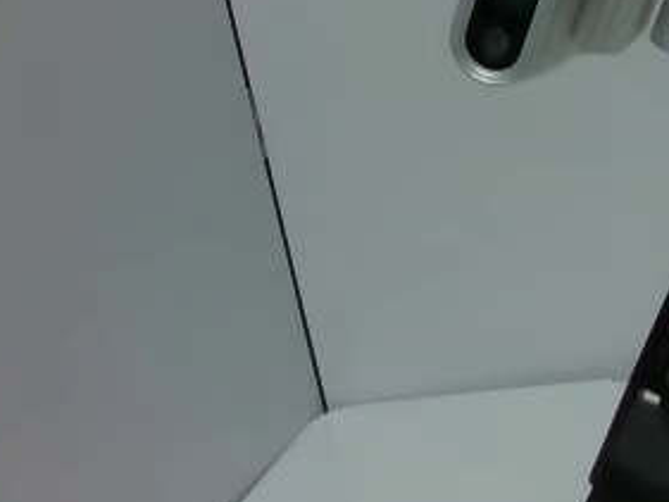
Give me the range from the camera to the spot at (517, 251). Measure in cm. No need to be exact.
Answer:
89cm
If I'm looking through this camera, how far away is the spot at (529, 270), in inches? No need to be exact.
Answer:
35in
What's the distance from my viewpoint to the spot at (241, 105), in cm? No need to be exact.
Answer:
91cm
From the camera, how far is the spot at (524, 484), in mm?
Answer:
762mm
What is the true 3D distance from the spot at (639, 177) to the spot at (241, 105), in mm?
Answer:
249mm
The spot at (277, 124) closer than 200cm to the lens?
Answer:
Yes
